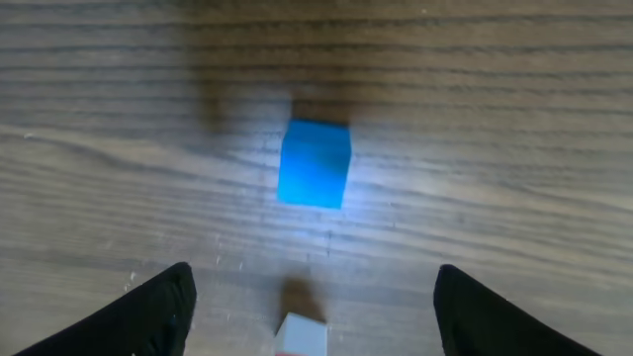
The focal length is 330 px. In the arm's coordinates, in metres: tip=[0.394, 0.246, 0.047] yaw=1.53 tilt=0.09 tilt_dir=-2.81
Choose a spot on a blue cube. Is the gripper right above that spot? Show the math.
Blue cube: at (316, 162)
Going straight down, the gripper lands at: (322, 191)
Offset right in the picture ≈ -0.002 m
Offset up in the picture ≈ 0.025 m
Picture right, in the arm's axes = (cos(yaw), sin(yaw)) = (cos(1.53), sin(1.53)) = (0.041, 0.999)
Picture up, in the arm's axes = (-sin(yaw), cos(yaw)) = (-0.999, 0.041)
Move = offset right × picture right + offset up × picture up = -0.002 × (0.041, 0.999) + 0.025 × (-0.999, 0.041) = (-0.025, -0.001) m
Target = tip + move = (0.394, 0.246) + (-0.025, -0.001) = (0.369, 0.245) m
Distance to move = √((-0.025)² + (-0.001)²) = 0.025 m
Lined up (within 0.02 m)? 0.025 ≥ 0.02, so no
